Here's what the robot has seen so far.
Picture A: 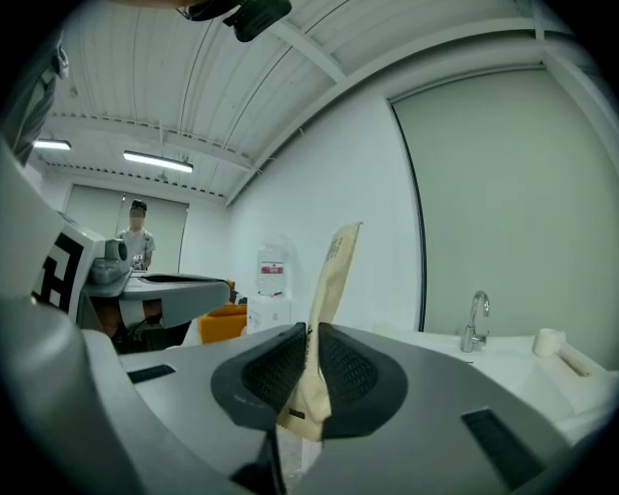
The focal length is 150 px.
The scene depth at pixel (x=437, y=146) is 0.75 meters.
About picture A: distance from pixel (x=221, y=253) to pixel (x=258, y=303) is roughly 3.09 meters
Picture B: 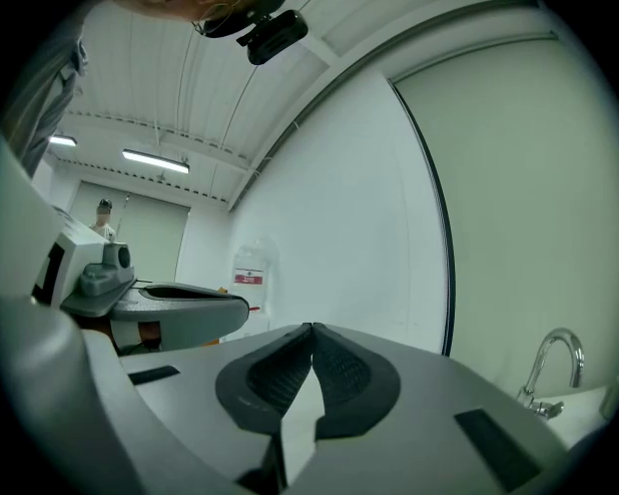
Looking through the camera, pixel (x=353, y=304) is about 0.54 meters away.
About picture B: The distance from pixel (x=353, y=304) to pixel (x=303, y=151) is 1.30 meters.
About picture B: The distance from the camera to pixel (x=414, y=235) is 0.42 meters.
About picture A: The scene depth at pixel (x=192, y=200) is 3.35 meters.
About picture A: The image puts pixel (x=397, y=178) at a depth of 0.78 meters.
